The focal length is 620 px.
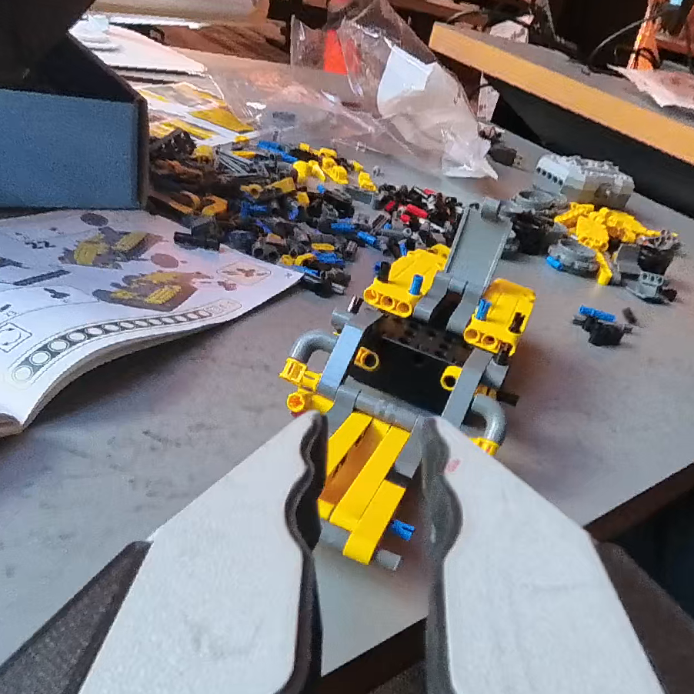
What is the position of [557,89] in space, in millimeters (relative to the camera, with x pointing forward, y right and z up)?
(866, 272, 307)

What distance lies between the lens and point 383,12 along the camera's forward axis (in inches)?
25.29

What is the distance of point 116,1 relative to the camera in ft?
1.870

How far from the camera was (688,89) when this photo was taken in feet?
2.687

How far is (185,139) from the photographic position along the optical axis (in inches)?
18.72

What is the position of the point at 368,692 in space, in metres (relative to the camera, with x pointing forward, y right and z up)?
(0.163, 0.006, -0.102)

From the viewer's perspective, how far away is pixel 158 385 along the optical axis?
0.248 m

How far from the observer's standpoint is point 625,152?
83.0 cm

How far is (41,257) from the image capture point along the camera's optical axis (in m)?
0.303

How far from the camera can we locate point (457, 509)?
0.317 ft

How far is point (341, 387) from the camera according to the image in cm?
23.8
